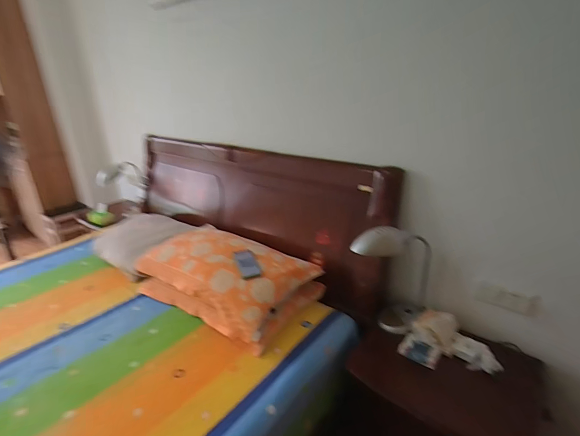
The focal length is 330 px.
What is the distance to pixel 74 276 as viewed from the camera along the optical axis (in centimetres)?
166.9

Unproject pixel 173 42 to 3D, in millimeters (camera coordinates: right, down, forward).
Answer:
(-667, -1005, 1887)

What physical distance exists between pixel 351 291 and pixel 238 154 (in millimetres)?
880

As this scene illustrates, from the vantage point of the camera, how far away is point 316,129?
1.893 meters

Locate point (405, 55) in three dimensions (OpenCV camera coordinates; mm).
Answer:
(494, -692, 1403)

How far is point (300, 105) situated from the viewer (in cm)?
186.7

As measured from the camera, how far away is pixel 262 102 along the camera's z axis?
76.27 inches

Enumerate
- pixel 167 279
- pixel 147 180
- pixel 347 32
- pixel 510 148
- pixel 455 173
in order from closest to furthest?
1. pixel 510 148
2. pixel 455 173
3. pixel 167 279
4. pixel 347 32
5. pixel 147 180

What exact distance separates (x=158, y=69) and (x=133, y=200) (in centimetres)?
111.1

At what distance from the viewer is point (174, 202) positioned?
2.186 m

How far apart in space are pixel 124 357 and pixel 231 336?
0.381m

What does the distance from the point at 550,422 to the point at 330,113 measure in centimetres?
155.8

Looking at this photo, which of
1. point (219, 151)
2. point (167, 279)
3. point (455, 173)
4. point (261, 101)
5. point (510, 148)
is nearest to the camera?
point (510, 148)

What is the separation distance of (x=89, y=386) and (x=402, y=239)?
108.9cm

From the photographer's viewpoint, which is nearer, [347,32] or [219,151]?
[347,32]

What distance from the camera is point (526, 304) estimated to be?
1025mm

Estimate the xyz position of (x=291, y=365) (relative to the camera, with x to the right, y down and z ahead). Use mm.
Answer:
(4, 466, 1040)

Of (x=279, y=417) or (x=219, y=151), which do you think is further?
(x=219, y=151)

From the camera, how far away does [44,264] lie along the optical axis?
1.711m

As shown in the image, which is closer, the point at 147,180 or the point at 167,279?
the point at 167,279

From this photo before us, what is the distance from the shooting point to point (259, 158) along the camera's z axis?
62.92 inches

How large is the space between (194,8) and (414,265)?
1.705 metres

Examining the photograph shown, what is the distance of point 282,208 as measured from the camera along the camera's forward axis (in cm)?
150.5
